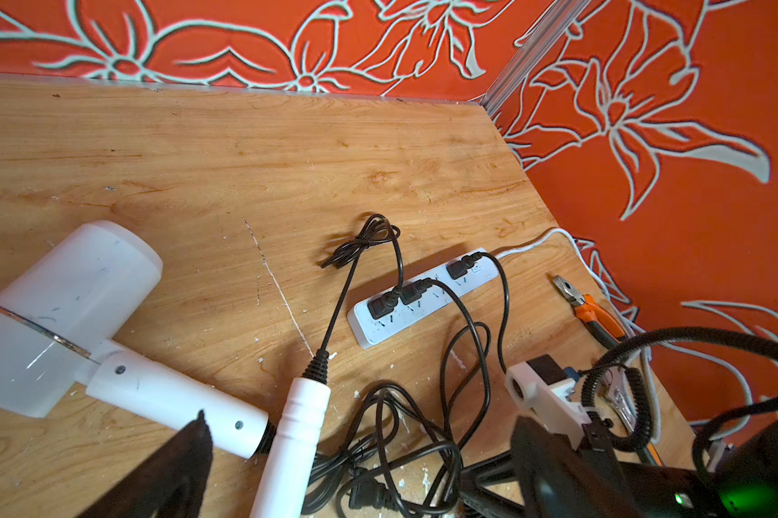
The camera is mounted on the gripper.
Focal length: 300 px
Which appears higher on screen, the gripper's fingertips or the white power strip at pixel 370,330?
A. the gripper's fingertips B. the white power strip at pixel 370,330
B.
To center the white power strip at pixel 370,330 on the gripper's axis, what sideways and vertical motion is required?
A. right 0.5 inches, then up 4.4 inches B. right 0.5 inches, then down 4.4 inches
B.
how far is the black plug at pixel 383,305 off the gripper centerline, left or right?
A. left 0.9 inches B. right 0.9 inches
B.
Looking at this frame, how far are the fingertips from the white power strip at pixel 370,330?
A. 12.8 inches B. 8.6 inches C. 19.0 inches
B.
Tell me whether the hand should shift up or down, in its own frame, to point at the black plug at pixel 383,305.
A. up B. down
B.
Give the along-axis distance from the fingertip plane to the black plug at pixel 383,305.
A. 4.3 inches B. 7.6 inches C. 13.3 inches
B.
